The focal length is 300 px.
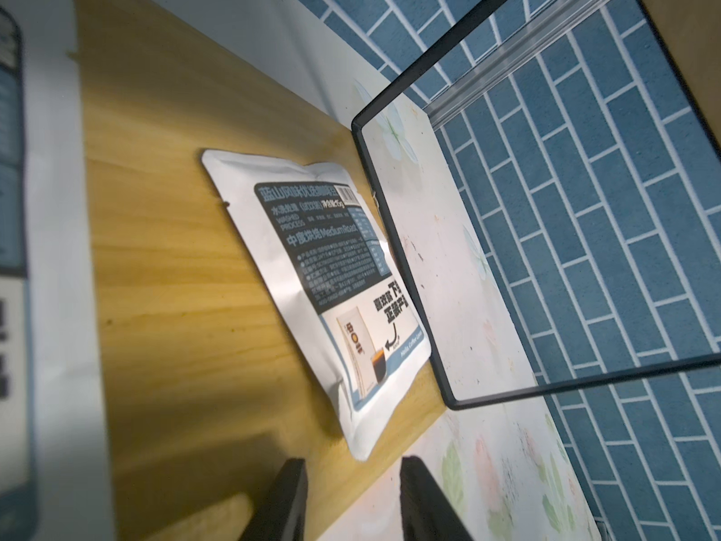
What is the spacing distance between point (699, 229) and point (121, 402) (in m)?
0.619

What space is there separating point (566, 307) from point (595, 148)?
0.749ft

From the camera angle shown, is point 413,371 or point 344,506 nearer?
point 344,506

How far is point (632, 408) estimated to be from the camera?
1.557 feet

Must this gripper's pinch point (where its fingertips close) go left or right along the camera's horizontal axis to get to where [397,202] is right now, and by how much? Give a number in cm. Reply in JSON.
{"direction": "right", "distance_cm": 3.6}

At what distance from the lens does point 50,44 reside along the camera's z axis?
0.284ft

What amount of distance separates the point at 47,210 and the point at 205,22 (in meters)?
0.137

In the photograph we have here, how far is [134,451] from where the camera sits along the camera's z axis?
6.7 cm

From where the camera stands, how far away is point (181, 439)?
0.246 ft

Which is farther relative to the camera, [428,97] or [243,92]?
[428,97]

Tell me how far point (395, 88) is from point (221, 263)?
0.177 m

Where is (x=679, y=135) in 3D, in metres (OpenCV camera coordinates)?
(0.419, -0.165, 0.423)

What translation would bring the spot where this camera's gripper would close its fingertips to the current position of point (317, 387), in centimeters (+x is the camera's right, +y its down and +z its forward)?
(-1.4, -1.3, 2.5)

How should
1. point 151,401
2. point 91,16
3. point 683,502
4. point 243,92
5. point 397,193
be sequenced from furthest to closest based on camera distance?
point 683,502 > point 397,193 > point 243,92 > point 91,16 > point 151,401

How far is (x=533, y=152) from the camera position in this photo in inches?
19.84

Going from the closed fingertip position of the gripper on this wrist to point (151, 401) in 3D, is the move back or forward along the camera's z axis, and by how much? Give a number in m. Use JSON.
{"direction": "back", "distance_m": 0.019}

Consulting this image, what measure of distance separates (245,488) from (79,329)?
5.8cm

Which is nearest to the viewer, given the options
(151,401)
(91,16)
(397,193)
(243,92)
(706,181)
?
(151,401)

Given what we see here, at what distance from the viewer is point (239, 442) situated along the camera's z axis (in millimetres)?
86

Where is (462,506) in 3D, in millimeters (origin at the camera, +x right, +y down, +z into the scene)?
(65, 140, 186)

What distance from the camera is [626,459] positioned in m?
0.486

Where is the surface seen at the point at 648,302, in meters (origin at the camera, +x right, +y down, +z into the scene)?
(0.418, 0.045, 0.450)

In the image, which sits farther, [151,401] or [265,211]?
[265,211]

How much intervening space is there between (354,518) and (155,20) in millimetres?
207

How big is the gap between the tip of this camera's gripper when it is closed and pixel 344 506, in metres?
0.031

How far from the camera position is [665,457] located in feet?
1.509

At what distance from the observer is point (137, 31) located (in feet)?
0.386
